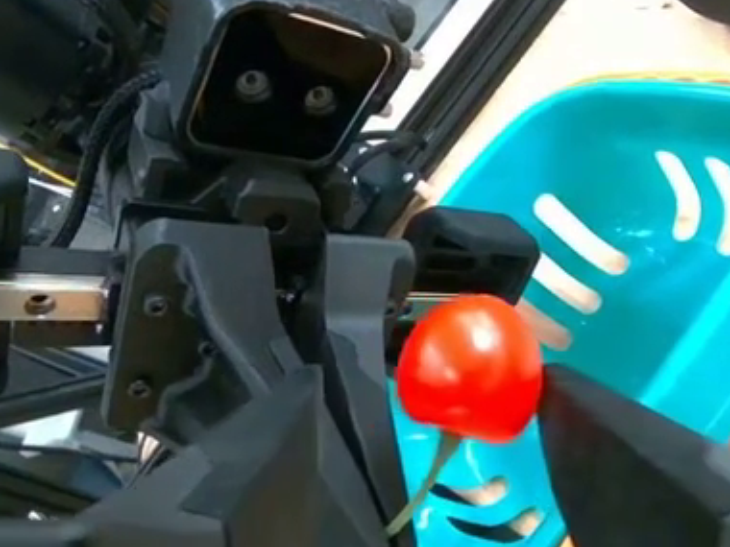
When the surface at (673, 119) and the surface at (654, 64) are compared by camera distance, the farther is the surface at (654, 64).
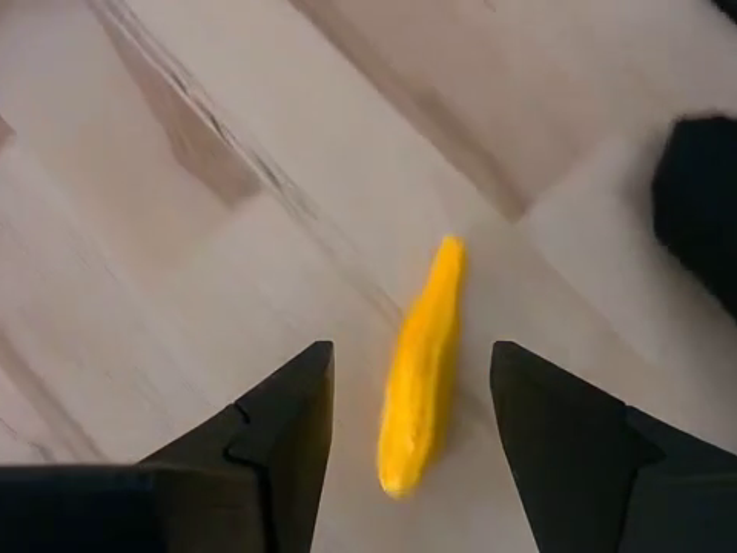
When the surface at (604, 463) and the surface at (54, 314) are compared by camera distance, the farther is the surface at (54, 314).
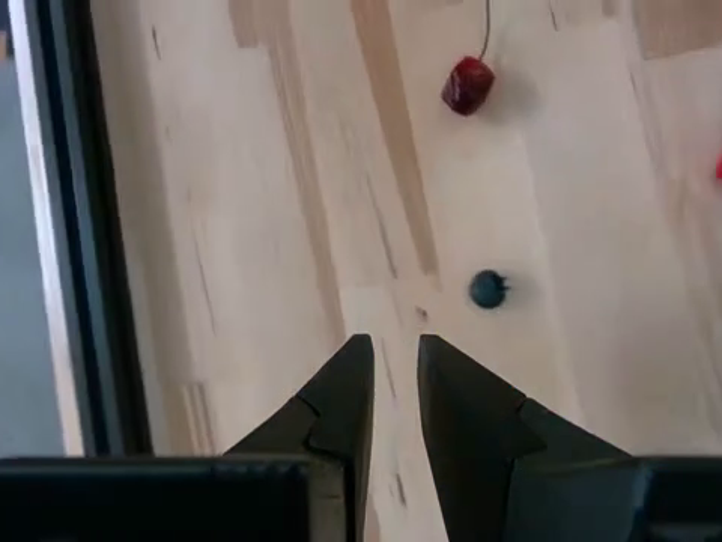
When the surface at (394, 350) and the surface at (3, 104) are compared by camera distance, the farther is the surface at (3, 104).
